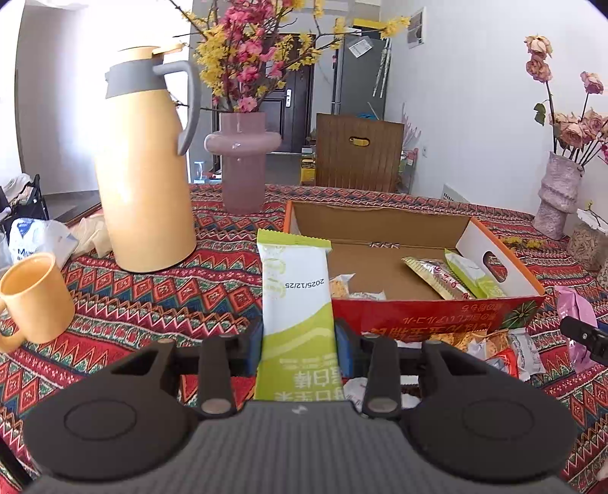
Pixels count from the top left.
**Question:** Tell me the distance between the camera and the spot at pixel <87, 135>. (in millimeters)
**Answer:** 2227

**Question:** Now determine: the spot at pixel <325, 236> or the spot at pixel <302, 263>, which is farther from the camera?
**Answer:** spot at pixel <325, 236>

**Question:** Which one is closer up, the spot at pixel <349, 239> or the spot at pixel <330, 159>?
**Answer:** spot at pixel <349, 239>

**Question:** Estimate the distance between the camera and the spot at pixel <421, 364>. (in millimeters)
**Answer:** 87

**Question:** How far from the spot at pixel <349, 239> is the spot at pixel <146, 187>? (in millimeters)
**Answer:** 316

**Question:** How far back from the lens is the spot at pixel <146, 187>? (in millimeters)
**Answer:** 311

